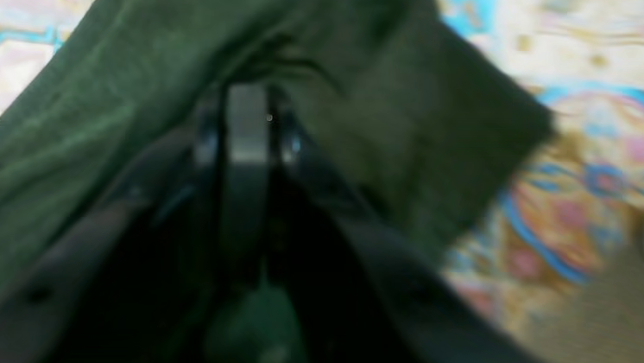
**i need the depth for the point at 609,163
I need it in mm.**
Estimated at 227 mm.

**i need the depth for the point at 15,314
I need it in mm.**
Estimated at 57 mm.

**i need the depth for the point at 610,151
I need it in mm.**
Estimated at 227 mm.

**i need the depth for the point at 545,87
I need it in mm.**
Estimated at 221 mm.

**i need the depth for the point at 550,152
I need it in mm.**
Estimated at 221 mm.

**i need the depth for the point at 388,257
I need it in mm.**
Estimated at 75 mm.

